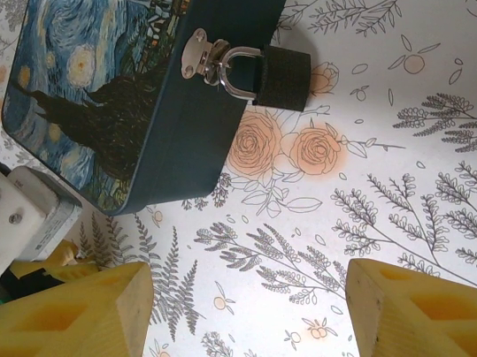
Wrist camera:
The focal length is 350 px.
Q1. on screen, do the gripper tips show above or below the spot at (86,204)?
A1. The gripper tips appear below the spot at (86,204) in the photo.

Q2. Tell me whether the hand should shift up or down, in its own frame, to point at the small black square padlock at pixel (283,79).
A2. Move up.

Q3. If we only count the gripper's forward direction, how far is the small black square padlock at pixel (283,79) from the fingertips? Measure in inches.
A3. 4.2 in ahead.

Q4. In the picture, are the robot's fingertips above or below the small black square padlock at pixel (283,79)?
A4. The robot's fingertips appear below the small black square padlock at pixel (283,79) in the picture.

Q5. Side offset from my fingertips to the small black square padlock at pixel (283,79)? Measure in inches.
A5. It comes to 0.8 in right.

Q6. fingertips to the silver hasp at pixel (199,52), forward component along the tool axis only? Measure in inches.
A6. It's 3.5 in.

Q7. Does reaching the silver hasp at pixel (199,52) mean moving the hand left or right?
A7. My answer: left.

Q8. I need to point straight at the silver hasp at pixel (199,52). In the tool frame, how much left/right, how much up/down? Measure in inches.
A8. You'd move 0.8 in left and 1.7 in up.

